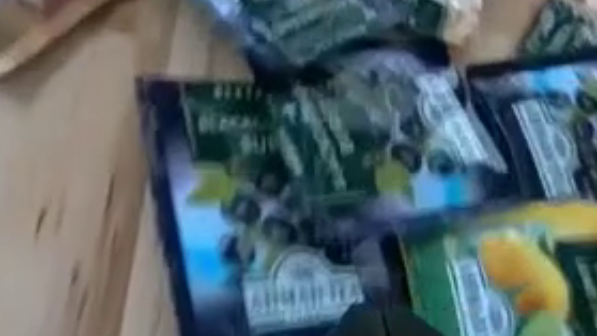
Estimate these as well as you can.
**Question:** Let me know the depth of the spot at (454, 172).
**Answer:** Depth: 198 mm.

**Question:** Estimate the camera's range to the spot at (542, 46).
**Answer:** Somewhere near 244 mm.

**Question:** Find the depth of the spot at (422, 144).
**Answer:** Looks like 198 mm.

**Question:** Quick one: depth of the spot at (559, 230)?
**Answer:** Around 203 mm.

**Question:** Tell me the distance between the spot at (454, 172) and the spot at (422, 144).
**Answer:** Around 12 mm.

**Question:** I'm trying to tell which is farther from the camera, the spot at (589, 75) or the spot at (167, 140).
**Answer:** Looks like the spot at (589, 75).

**Question:** Find the distance between the spot at (542, 46) and the spot at (167, 140).
**Answer:** roughly 142 mm

